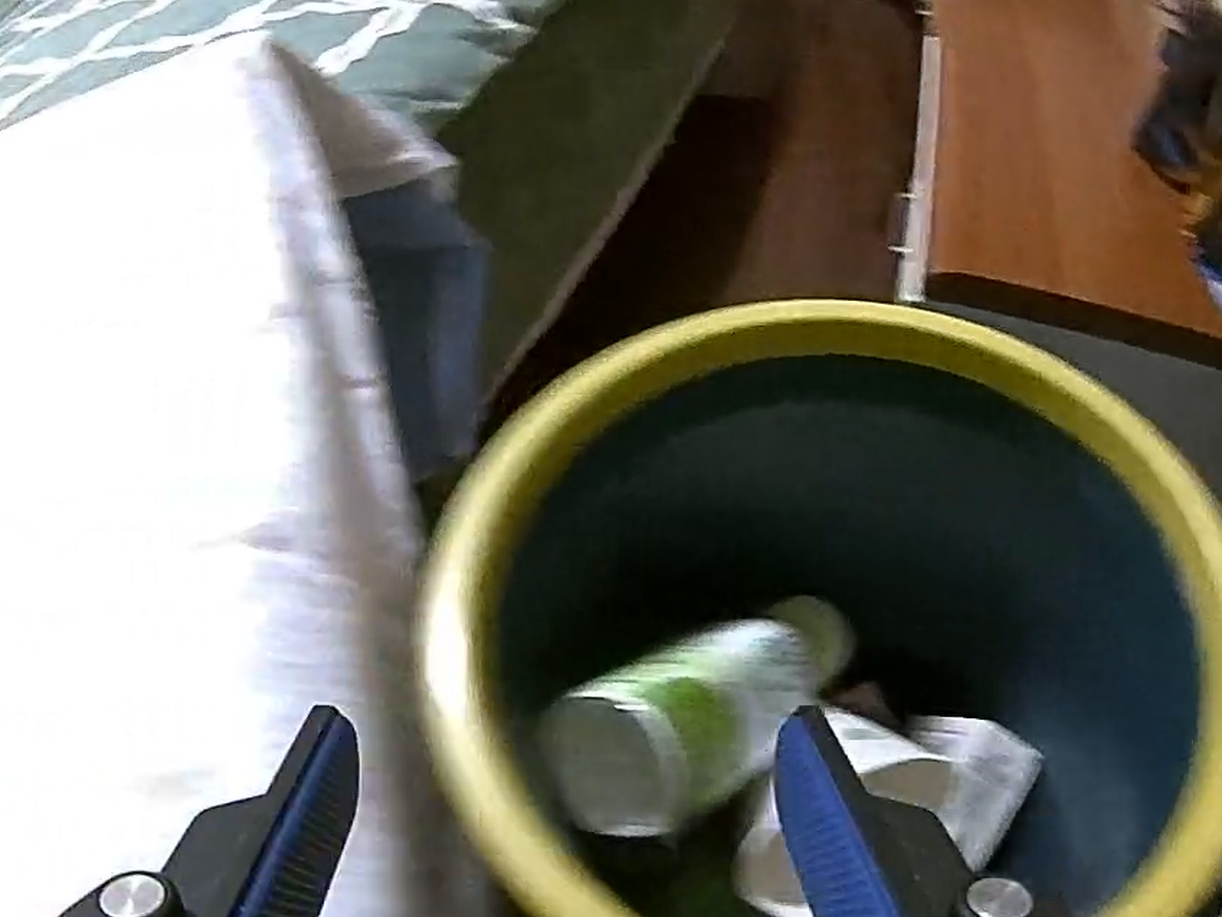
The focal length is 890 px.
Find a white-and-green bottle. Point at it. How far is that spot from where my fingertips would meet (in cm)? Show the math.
Where the fingertips would meet: pixel (571, 751), depth: about 12.9 cm
White-and-green bottle: pixel (685, 701), depth: about 27.3 cm
Ahead = object depth - fingertip depth = 27.3 - 12.9 = 14.4 cm
Right of the fingertips: about 3.7 cm
Down from the fingertips: about 2.5 cm
Distance = sqrt(ahead^2 + right^2 + down^2) = sqrt(14.4^2 + 3.7^2 + 2.5^2) = 15.1 cm
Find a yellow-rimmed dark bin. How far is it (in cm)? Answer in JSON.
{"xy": [1204, 560], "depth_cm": 21.1}
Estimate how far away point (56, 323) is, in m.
0.258
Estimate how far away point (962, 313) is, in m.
0.506
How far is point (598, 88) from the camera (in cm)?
107.4
